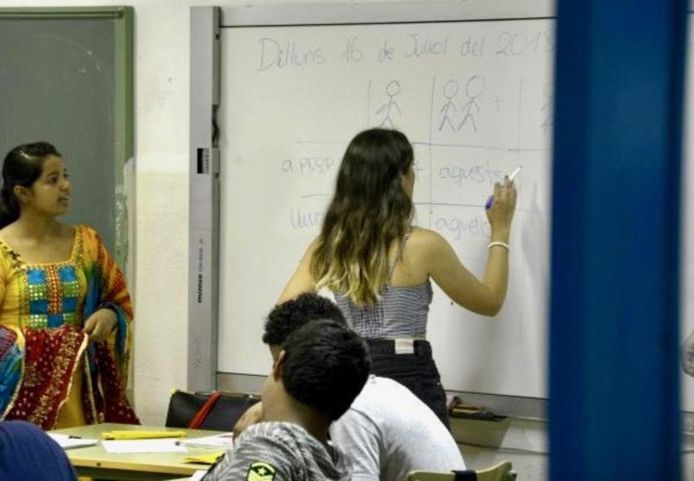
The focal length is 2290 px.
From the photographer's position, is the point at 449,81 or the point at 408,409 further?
the point at 449,81

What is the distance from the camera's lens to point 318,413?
3973 mm

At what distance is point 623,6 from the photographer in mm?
1132

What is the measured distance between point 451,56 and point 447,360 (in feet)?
3.22

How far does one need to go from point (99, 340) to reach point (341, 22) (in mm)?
1319

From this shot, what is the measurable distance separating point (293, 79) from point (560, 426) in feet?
21.9

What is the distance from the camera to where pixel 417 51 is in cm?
744

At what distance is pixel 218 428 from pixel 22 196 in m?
1.04

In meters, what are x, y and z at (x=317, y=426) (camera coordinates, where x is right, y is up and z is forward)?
(-0.05, -0.32, 3.97)

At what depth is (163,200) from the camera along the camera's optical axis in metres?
8.23

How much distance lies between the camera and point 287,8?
7.73 m

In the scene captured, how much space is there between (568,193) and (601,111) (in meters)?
0.04

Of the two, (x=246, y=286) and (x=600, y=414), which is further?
(x=246, y=286)

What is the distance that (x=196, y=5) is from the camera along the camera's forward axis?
797 cm

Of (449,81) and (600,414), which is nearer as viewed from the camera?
(600,414)

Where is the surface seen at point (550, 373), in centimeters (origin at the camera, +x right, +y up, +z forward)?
(10, -7, 113)

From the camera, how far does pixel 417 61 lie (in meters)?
7.43

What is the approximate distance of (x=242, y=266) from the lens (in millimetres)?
8015

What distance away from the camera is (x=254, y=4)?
7.86 metres

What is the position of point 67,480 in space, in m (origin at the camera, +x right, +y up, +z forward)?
(-0.53, -0.46, 4.38)

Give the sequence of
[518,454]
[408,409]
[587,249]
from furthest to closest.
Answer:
1. [518,454]
2. [408,409]
3. [587,249]

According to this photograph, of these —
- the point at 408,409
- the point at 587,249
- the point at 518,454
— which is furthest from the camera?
the point at 518,454

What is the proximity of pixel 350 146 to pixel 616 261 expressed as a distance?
5.05 metres
